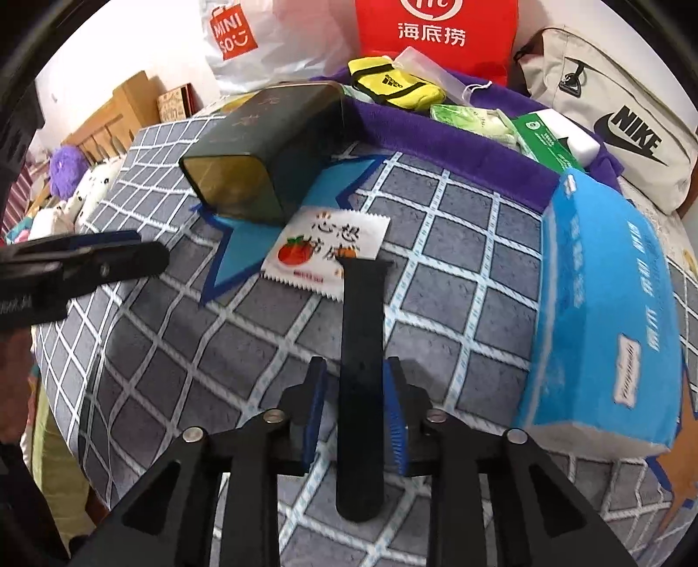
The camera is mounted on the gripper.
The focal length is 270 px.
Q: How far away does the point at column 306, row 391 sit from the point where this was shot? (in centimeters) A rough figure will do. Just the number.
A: 9
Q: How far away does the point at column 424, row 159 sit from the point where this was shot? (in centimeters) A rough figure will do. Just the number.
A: 19
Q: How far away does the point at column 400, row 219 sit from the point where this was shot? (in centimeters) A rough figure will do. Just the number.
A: 17
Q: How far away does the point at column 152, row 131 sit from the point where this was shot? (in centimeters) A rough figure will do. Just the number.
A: 28
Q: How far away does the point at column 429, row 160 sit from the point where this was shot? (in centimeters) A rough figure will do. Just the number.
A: 19
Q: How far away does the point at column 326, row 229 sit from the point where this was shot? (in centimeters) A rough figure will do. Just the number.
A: 16
